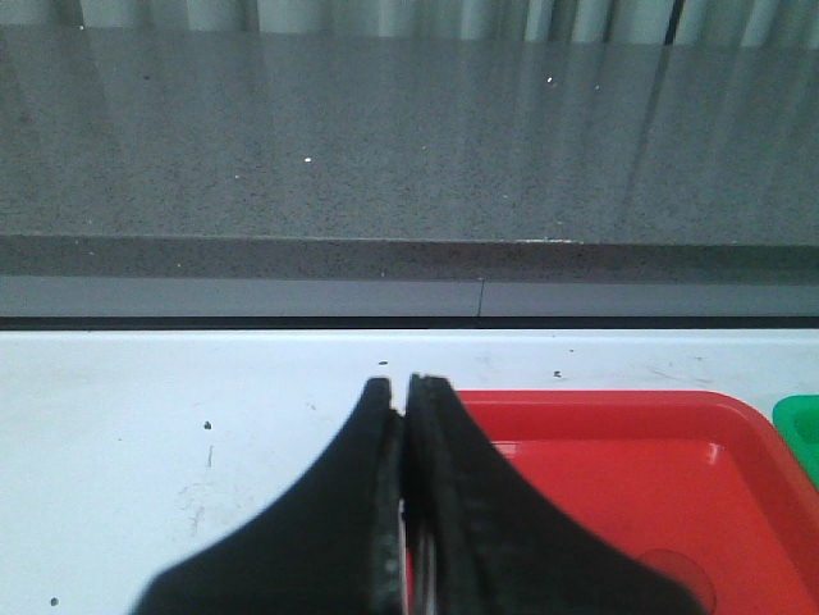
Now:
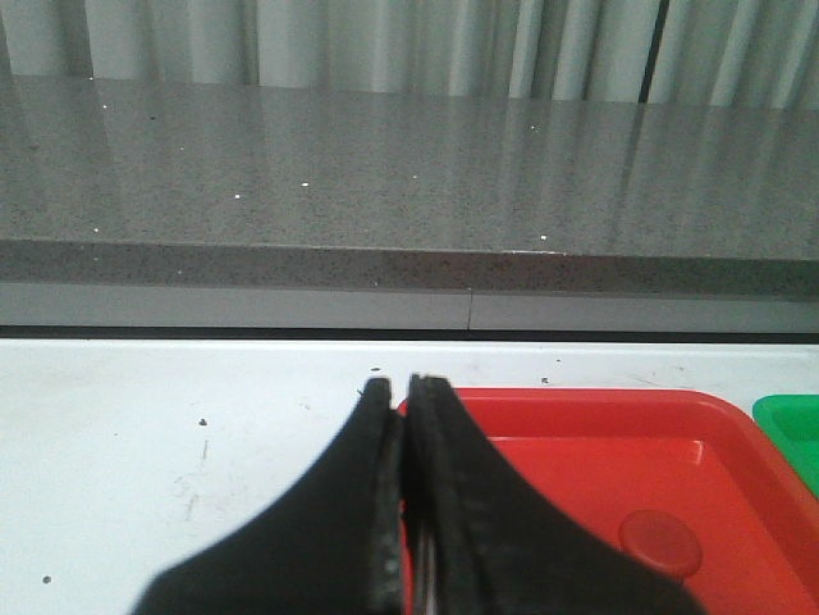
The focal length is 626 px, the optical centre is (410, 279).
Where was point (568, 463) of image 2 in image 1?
[580, 470]
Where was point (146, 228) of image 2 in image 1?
[142, 218]
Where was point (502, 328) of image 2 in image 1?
[514, 315]
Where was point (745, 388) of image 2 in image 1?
[766, 382]
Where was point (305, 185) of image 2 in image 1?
[307, 160]
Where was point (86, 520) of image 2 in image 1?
[93, 538]
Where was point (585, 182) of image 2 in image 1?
[604, 150]
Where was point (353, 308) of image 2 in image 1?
[360, 297]
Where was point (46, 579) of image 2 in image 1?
[54, 601]
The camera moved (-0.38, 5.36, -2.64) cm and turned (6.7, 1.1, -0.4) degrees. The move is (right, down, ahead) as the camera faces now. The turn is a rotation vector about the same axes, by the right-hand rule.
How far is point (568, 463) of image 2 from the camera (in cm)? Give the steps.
Match in image 1: (580, 470)
Lens distortion: small
Without the rotation = (580, 470) rotated by (-6.7, -1.1, 0.4) degrees = (573, 553)
Shift in y = 553 - 463 = 90 px
Pixels from centre = 553 - 279 = 274 px
Depth = (focal length · move down - pixels from centre · move ahead) / shift = (626 · 5.36 - 274 · (-2.64)) / 90 = (3355.36 - (-723.36)) / 90 = 4078.72 / 90 = 45.3 cm
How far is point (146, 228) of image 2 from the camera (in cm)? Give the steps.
Match in image 1: (142, 218)
Lens distortion: small
Without the rotation = (142, 218) rotated by (-6.7, -1.1, 0.4) degrees = (129, 289)
Shift in y = 289 - 228 = 61 px
Pixels from centre = 289 - 279 = 10 px
Depth = (focal length · move down - pixels from centre · move ahead) / shift = (626 · 5.36 - 10 · (-2.64)) / 61 = (3355.36 - (-26.4)) / 61 = 3381.76 / 61 = 55.4 cm
